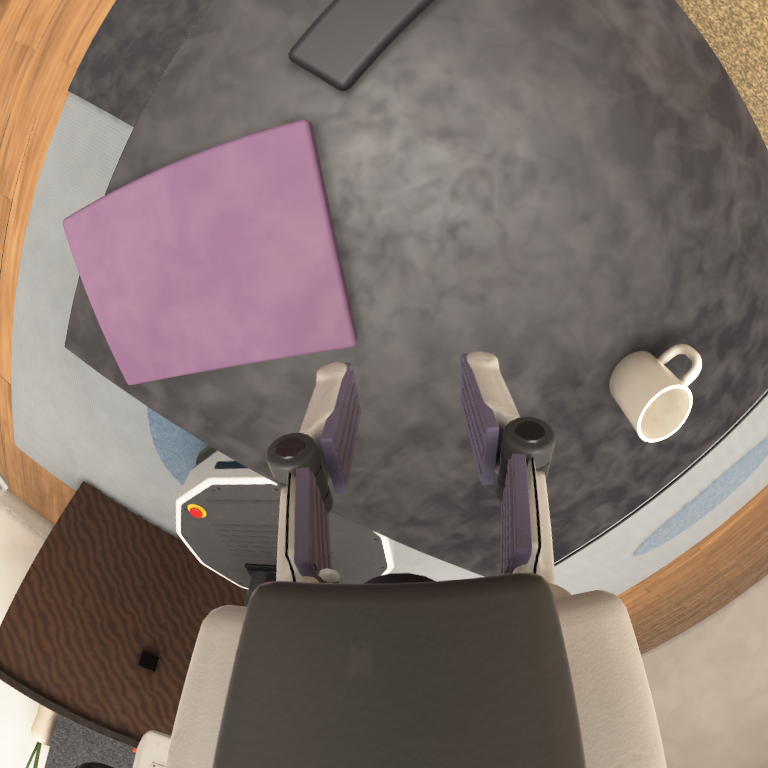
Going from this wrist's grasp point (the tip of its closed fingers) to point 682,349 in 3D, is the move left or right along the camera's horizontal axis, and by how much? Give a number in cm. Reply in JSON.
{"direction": "right", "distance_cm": 30.6}

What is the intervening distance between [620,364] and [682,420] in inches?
3.68

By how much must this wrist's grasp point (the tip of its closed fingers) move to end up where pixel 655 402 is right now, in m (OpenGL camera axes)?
(0.299, -0.013, -0.223)

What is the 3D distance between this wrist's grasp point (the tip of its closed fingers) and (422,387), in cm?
25.2

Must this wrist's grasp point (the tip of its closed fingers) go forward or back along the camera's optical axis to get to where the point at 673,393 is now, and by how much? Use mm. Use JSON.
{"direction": "forward", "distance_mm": 196}

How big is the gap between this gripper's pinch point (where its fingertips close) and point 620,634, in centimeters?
10.3

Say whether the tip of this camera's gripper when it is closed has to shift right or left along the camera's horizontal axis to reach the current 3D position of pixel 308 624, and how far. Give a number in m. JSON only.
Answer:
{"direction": "left", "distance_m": 0.016}

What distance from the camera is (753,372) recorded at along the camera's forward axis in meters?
0.365

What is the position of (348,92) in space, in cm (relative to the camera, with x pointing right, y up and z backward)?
(-2.8, 22.8, -23.8)

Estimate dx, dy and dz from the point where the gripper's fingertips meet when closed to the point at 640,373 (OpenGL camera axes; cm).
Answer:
(25.0, 1.8, -19.1)

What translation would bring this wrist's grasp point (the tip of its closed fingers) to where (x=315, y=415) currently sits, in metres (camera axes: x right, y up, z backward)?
(-0.030, -0.002, 0.020)

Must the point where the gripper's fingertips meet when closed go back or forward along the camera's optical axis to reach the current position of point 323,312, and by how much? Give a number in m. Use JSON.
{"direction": "forward", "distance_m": 0.184}

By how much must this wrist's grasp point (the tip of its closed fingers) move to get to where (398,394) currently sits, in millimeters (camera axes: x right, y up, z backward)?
(6, -3, -255)

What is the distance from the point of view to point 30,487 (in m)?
1.264

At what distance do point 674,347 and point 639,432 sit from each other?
0.344ft

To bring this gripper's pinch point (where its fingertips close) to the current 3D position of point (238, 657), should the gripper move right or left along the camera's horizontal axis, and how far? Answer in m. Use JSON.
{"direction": "left", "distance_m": 0.023}

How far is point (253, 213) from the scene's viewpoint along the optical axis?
272 mm

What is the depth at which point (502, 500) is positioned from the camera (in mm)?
104

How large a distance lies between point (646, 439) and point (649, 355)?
9.1cm

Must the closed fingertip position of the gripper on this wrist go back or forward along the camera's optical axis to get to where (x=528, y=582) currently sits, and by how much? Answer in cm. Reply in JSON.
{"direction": "back", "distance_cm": 10.4}
